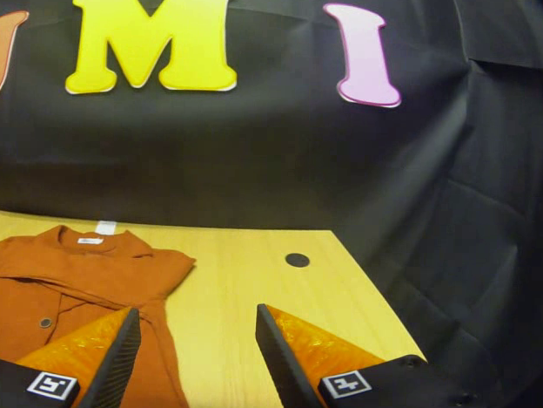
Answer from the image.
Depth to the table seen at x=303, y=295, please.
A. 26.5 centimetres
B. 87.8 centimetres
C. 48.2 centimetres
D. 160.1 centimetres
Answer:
C
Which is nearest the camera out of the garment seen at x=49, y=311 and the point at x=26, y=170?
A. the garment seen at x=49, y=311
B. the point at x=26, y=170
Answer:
A
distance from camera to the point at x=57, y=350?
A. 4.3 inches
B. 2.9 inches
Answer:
B
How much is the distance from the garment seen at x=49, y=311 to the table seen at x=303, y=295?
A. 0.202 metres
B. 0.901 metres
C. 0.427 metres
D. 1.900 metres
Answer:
C
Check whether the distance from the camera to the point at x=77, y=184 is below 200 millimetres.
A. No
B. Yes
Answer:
A
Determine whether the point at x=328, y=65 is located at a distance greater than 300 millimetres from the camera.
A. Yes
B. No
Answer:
A
